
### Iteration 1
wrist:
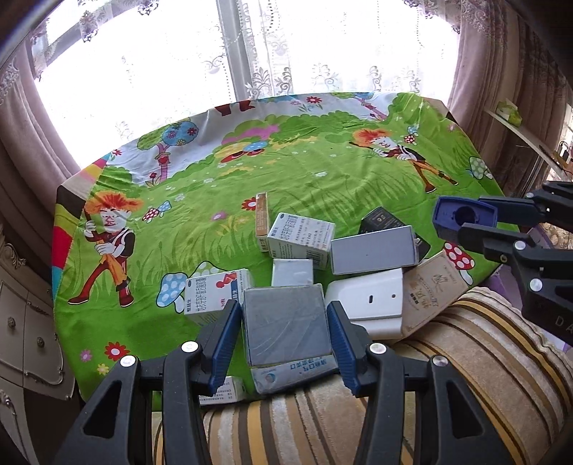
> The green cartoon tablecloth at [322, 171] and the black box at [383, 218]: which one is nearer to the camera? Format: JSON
{"estimate": "black box"}
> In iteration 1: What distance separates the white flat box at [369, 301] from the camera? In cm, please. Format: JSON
{"estimate_cm": 17.4}

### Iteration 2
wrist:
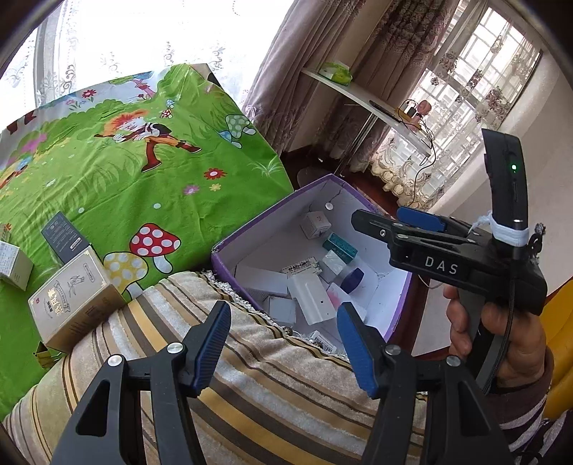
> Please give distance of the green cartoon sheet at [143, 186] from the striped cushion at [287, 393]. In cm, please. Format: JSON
{"estimate_cm": 30.9}
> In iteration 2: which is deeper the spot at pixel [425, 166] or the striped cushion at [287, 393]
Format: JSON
{"estimate": "spot at pixel [425, 166]"}
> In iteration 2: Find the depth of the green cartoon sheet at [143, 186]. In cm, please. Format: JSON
{"estimate_cm": 26.5}
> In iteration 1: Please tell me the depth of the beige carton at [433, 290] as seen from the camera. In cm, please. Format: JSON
{"estimate_cm": 16.8}
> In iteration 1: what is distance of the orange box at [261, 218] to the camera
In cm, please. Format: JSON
{"estimate_cm": 26.9}
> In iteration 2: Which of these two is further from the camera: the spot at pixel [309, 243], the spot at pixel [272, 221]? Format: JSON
{"estimate": "spot at pixel [309, 243]"}
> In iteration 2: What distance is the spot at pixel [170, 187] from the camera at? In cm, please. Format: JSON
{"estimate_cm": 28.1}
